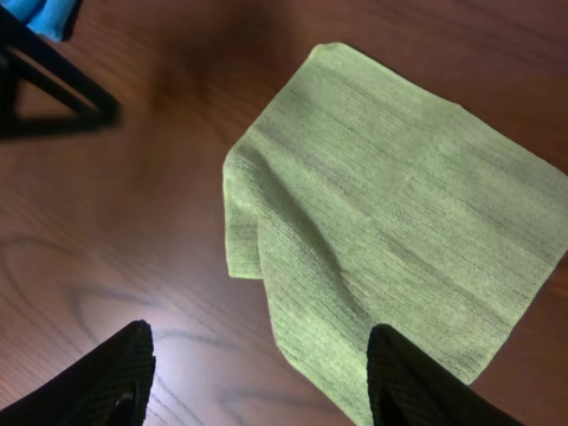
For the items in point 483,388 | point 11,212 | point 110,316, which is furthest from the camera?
point 11,212

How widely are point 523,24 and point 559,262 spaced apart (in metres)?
0.23

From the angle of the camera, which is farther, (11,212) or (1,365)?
(11,212)

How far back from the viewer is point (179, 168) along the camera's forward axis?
15.95 inches

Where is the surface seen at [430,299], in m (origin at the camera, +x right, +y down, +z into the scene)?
(0.132, 0.079, 0.358)

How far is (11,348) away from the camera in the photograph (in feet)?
1.29

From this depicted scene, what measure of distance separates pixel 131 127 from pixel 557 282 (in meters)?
0.44

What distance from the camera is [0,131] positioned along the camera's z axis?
7.22 inches

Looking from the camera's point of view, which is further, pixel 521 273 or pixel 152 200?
pixel 152 200

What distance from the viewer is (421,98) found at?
1.278ft

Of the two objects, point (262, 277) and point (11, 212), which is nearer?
point (262, 277)

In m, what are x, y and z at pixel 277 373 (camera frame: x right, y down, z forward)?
(-0.007, 0.150, 0.361)

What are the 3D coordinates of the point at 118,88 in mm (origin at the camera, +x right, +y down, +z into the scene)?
(-191, -144, 429)

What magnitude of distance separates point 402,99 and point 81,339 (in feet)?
1.35

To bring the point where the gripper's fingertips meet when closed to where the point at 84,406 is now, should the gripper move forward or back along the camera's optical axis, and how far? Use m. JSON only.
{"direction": "back", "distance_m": 0.030}

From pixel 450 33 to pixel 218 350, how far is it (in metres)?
0.39

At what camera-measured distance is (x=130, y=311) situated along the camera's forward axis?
0.39 meters

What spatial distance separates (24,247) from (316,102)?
0.36 meters

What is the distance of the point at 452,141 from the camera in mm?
380

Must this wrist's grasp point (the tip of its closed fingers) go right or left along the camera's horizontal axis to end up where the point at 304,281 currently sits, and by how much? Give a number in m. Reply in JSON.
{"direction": "right", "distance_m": 0.024}

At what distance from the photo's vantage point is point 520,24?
0.39m

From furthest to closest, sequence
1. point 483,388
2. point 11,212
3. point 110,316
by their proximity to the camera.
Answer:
1. point 11,212
2. point 110,316
3. point 483,388

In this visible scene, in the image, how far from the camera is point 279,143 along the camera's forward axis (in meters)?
0.40

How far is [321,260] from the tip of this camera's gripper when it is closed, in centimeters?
26.3

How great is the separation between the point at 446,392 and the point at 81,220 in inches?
16.77

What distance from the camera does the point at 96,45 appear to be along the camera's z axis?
0.44 meters

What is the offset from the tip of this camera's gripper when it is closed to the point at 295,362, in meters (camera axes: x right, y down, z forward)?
(0.017, 0.104, 0.263)
